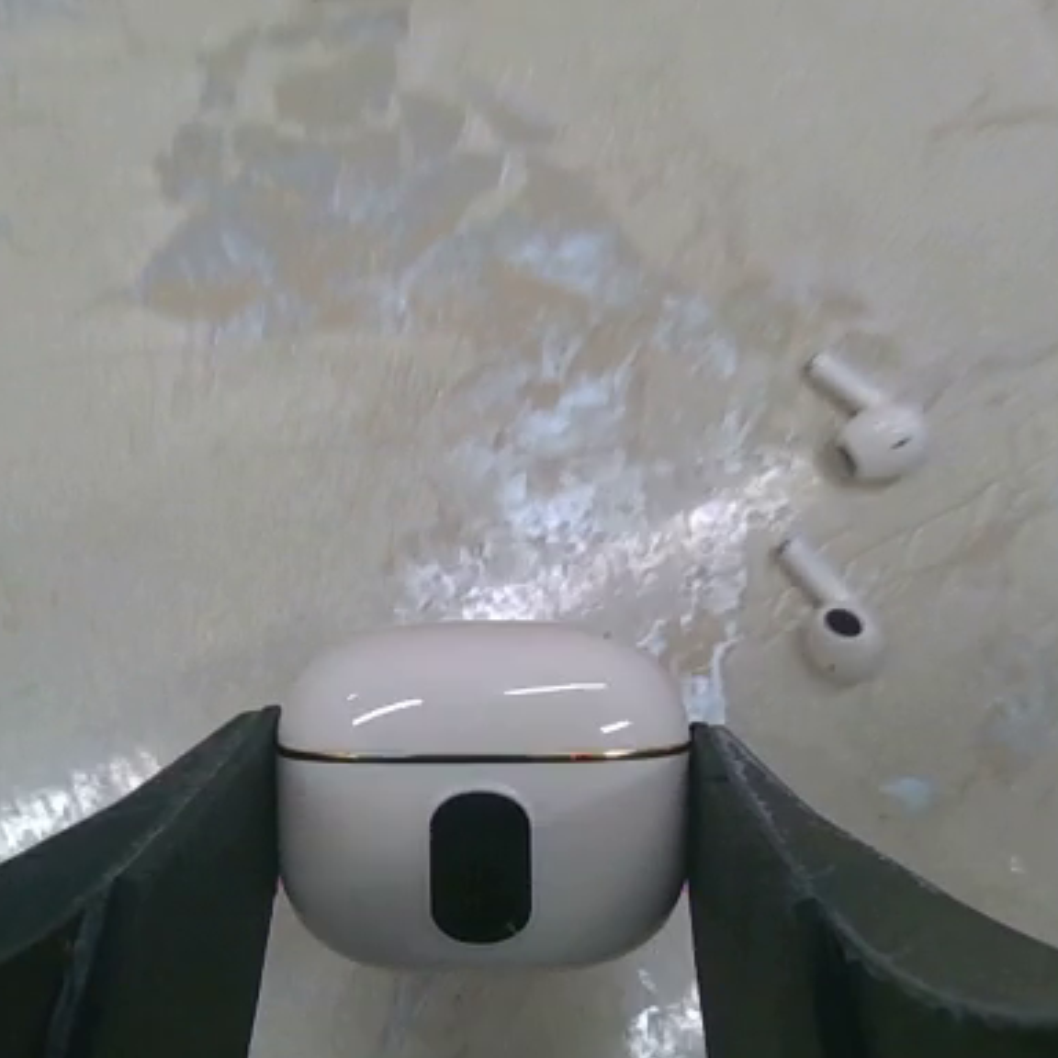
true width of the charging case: 2.0 in
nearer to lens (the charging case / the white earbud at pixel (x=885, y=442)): The charging case
